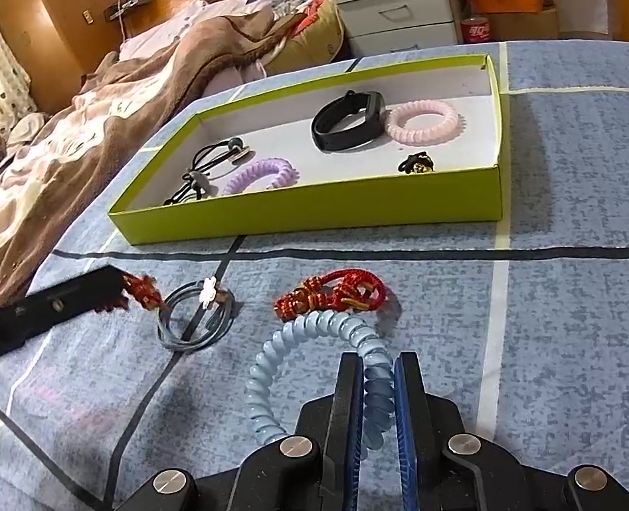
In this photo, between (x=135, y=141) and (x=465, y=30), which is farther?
(x=465, y=30)

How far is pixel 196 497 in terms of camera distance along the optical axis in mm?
64

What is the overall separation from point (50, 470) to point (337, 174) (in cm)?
25.6

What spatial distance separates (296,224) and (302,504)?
178 millimetres

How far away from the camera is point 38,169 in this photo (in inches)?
39.40

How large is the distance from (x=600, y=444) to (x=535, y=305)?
0.210 feet

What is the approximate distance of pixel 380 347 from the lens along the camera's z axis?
12.3 cm

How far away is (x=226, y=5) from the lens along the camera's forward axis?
1505 millimetres

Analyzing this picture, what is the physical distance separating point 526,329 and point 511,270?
0.031m

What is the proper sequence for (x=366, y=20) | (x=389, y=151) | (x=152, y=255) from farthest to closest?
(x=366, y=20) → (x=152, y=255) → (x=389, y=151)

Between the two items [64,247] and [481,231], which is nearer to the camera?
[481,231]

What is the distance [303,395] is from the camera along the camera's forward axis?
0.161 metres

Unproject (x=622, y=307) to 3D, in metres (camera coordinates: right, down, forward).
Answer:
(0.121, 0.021, 0.127)

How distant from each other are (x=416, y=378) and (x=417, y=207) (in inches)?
4.54

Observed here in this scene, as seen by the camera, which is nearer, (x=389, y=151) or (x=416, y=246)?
(x=416, y=246)

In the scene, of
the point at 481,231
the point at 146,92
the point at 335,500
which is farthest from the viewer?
the point at 146,92

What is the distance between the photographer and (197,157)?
36.9cm

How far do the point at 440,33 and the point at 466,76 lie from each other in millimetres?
1131

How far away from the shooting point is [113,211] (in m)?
0.293

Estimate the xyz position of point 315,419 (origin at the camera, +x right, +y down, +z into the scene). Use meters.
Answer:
(-0.001, 0.038, 0.089)

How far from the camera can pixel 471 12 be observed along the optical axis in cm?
122.4

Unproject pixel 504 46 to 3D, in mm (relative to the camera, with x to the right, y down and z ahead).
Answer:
(174, -202, 323)

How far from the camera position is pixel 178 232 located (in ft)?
0.892
